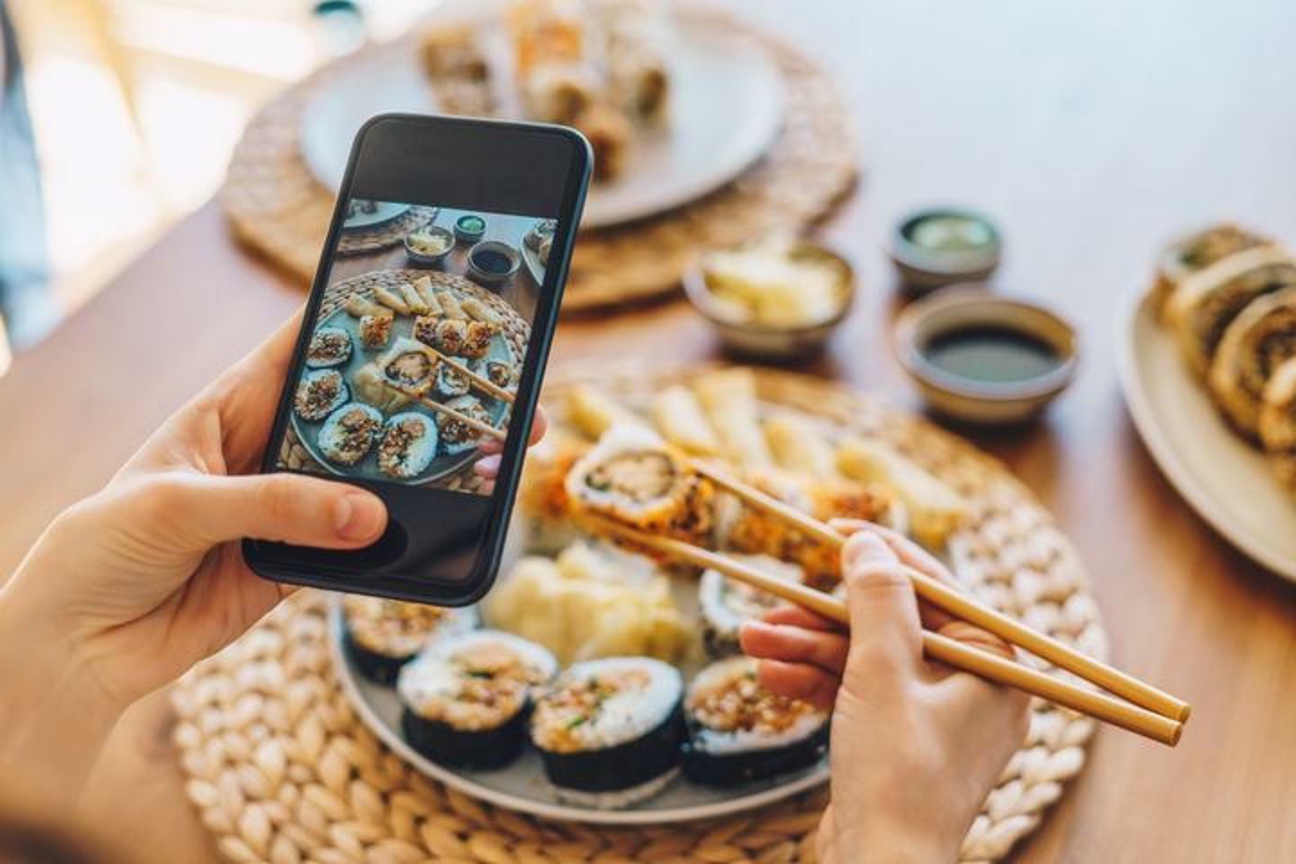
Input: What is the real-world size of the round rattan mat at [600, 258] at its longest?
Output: ~33.1 centimeters
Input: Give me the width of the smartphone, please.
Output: ~7.7 centimeters
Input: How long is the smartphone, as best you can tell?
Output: ~15.4 centimeters
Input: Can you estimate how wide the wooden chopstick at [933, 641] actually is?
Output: ~0.7 centimeters
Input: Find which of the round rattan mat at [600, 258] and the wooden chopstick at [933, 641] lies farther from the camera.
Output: the round rattan mat
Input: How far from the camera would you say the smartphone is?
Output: ~54.8 centimeters
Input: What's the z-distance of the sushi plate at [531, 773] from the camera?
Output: ~59.9 centimeters
